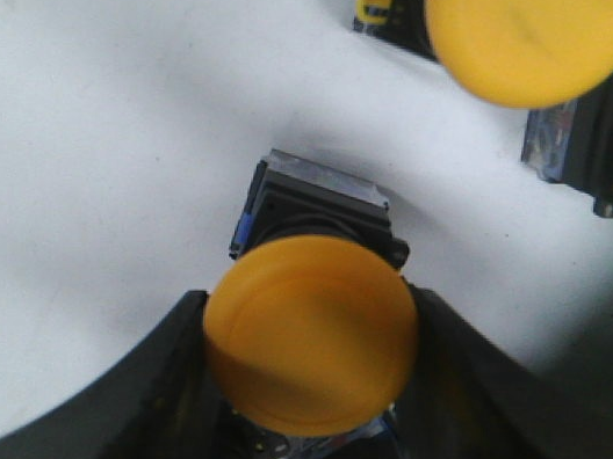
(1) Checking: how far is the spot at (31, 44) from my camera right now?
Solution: Its depth is about 15.5 cm.
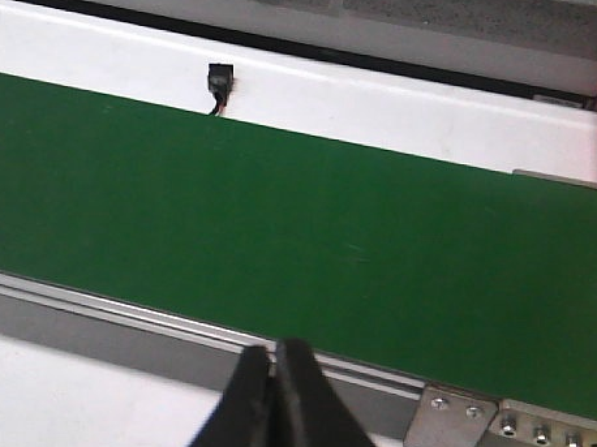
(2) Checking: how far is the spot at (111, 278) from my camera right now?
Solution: Its depth is about 32.8 cm.
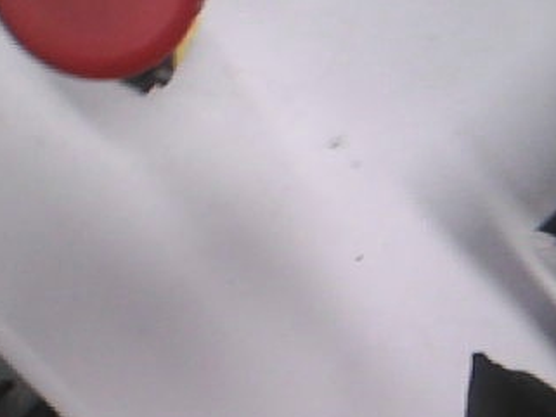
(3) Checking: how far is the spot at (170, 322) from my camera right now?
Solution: Its depth is about 23.2 cm.
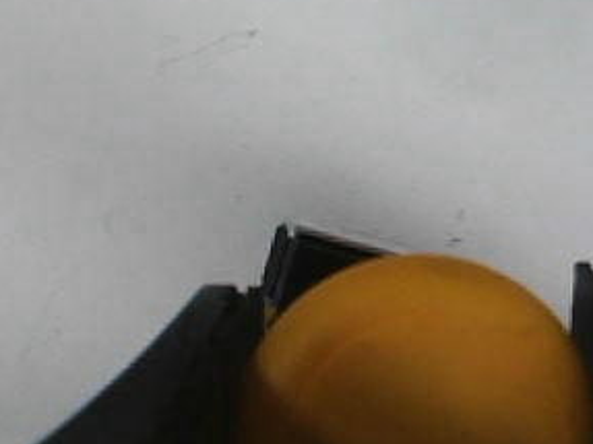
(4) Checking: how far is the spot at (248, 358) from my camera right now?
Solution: Its depth is about 11.8 cm.
